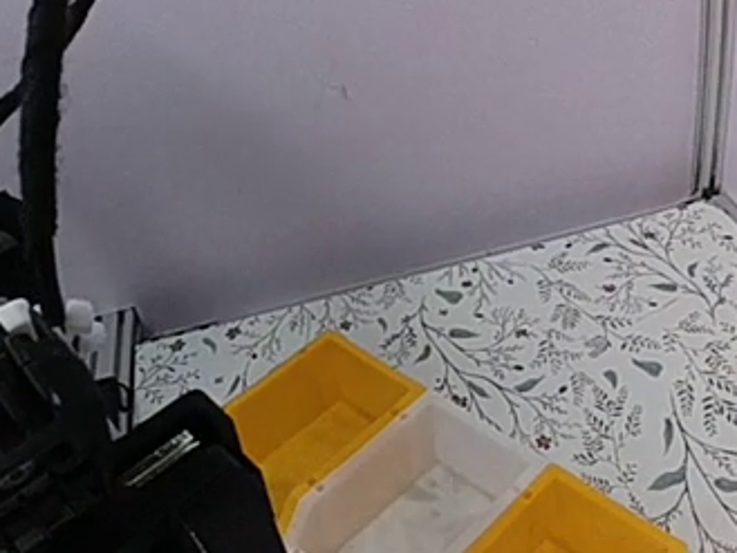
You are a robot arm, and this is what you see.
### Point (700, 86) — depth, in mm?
847 mm.

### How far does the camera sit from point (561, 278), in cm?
Depth: 80.2 cm.

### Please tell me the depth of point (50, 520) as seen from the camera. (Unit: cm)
15.7 cm from the camera.

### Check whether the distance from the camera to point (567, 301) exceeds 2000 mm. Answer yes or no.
no

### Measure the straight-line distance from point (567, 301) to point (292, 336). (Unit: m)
It comes to 0.290 m.

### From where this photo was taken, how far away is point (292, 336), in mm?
Around 796 mm.

